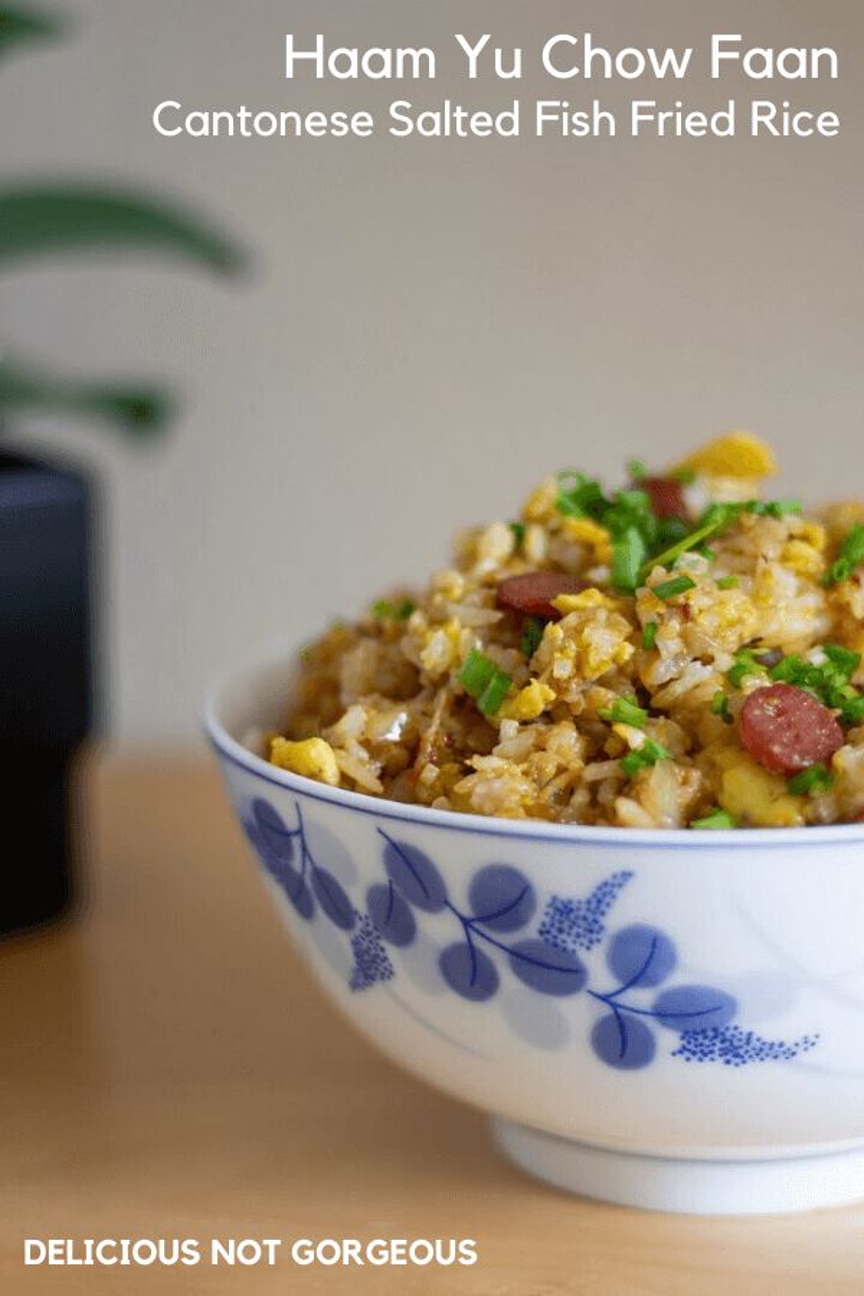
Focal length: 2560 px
Between the scrambled egg piece near <732, 458> and the sliced chinese sausage near <788, 729>, which is at greater depth? The scrambled egg piece is farther.
The chopped green onion near <683, 546> is how far from the camera? Close to 38.5 cm.
Could you estimate how far point <555, 1059> is from the camera? 34.8 cm or so.
What is the distance between the camera and point <257, 932>? Its depth is about 49.0 cm.
20 cm — is point <54, 742> closer than that to the camera? No.
please estimate depth for point <532, 918> Close to 33.9 cm.
